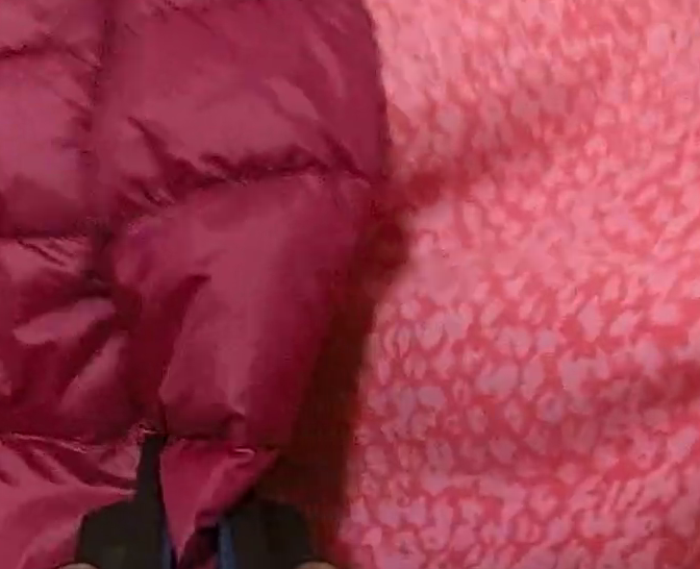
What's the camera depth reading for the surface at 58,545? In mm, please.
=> Roughly 105 millimeters from the viewpoint.
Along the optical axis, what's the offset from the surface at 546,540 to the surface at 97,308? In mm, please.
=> 20 millimeters behind.
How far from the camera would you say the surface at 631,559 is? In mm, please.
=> Somewhere near 87 millimeters.
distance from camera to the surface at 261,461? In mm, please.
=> It's roughly 97 millimeters from the lens.
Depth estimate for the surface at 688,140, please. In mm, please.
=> Depth: 105 millimeters.
